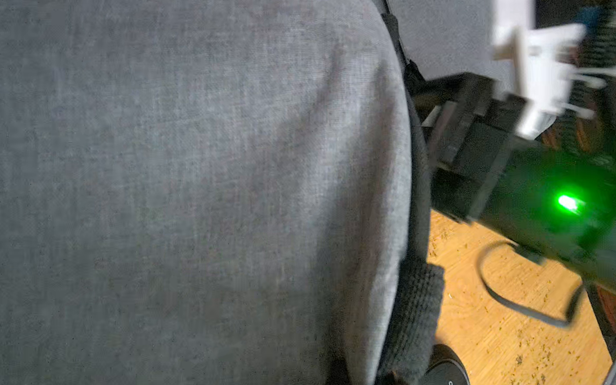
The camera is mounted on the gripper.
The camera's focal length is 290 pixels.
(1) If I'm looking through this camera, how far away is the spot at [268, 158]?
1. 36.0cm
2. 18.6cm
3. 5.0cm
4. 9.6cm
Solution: 4.
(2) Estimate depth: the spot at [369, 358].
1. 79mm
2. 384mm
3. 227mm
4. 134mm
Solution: 1.
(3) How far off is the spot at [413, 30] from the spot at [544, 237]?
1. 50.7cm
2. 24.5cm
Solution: 2.
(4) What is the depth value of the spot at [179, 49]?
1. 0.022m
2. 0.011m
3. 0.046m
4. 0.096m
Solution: 4.
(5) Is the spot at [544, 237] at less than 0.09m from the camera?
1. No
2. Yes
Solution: 1.
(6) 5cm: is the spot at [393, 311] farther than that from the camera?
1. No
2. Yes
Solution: 2.
